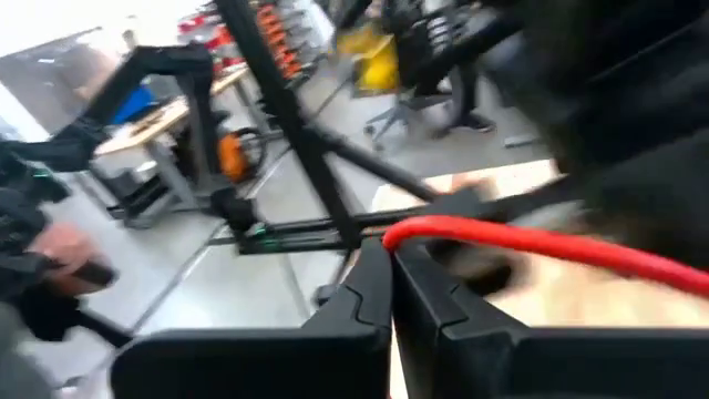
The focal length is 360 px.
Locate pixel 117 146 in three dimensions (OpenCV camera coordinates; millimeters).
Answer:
(-1766, -372, 2669)

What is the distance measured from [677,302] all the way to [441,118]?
2.56 metres

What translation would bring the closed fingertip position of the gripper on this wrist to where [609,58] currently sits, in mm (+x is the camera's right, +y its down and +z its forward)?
(72, -63, 6)

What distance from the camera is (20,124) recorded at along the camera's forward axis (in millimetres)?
3349

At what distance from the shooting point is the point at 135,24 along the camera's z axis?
3.79 meters

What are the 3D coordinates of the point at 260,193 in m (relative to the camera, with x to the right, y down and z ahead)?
(-0.780, -0.026, 3.027)

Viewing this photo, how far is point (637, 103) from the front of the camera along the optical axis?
0.11 m

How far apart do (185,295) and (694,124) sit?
244.3 cm

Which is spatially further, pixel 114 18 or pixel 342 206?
pixel 114 18

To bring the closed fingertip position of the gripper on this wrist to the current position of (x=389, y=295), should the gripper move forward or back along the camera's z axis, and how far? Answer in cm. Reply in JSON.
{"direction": "back", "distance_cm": 4.0}

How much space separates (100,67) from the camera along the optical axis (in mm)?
3668

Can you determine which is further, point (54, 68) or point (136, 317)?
point (54, 68)

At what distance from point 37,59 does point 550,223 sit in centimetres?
465.7

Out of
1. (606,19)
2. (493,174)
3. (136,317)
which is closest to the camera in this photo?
(606,19)

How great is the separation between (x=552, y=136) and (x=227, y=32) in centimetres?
42.9

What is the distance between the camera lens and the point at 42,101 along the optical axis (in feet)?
11.28

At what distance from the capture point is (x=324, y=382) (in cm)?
3.5

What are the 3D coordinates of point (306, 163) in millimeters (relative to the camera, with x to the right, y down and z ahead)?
(-70, -49, 538)

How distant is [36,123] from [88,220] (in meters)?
1.03

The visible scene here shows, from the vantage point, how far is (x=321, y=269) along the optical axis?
2.084 feet

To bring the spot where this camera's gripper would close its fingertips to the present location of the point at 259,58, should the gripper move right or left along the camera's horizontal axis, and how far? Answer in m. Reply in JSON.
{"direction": "left", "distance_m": 0.131}

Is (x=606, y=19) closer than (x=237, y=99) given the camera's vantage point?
Yes

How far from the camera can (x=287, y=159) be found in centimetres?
344.2

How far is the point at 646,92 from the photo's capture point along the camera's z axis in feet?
0.36

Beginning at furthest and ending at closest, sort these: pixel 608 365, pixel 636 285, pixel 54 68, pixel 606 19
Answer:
pixel 54 68 → pixel 636 285 → pixel 606 19 → pixel 608 365

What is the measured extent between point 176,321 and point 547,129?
2.27 meters

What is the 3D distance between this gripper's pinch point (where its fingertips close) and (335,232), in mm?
507
